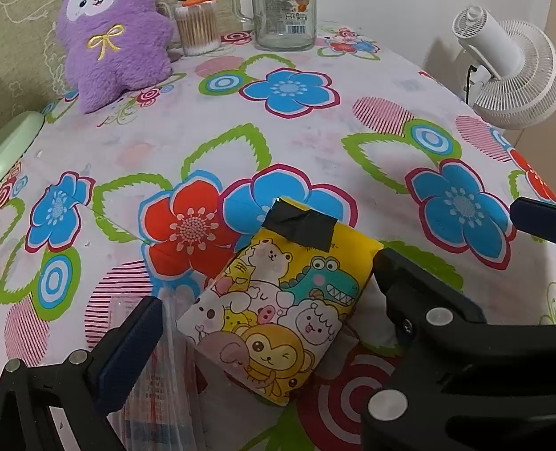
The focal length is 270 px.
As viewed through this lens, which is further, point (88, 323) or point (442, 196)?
point (442, 196)

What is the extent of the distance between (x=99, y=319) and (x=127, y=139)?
151 millimetres

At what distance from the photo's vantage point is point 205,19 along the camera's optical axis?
0.26 metres

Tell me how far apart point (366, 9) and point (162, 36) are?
38.1cm

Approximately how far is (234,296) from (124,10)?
0.31 m

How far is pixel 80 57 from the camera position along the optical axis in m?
0.20

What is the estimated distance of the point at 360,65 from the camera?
252 mm

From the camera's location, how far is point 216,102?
0.22 m

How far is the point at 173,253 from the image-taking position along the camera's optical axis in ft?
0.44

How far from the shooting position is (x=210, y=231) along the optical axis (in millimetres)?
141

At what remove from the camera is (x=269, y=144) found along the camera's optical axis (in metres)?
0.18

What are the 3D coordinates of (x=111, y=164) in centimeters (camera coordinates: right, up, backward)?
(-13.0, 4.7, -18.1)

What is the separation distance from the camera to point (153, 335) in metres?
0.09

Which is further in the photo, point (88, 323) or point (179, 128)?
point (179, 128)

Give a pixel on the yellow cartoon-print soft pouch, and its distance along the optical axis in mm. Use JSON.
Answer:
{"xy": [282, 303], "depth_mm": 94}

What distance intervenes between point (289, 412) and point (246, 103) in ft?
0.70

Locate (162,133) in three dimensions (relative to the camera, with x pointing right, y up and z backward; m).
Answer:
(-0.092, 0.073, -0.196)

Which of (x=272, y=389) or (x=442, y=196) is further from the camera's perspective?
(x=442, y=196)
